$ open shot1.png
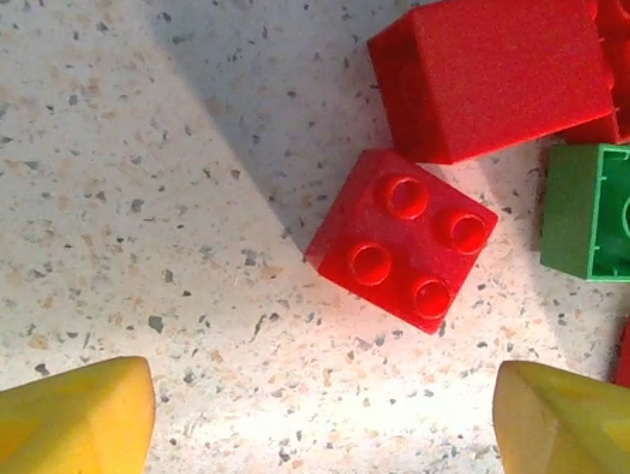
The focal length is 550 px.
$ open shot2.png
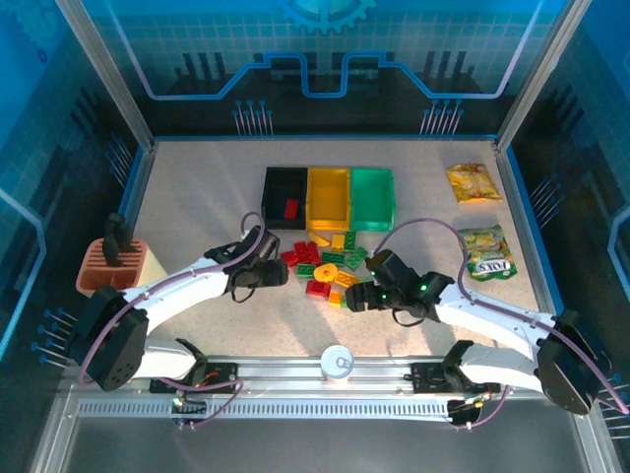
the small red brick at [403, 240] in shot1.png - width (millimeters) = 35
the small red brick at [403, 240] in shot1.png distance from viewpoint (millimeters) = 122
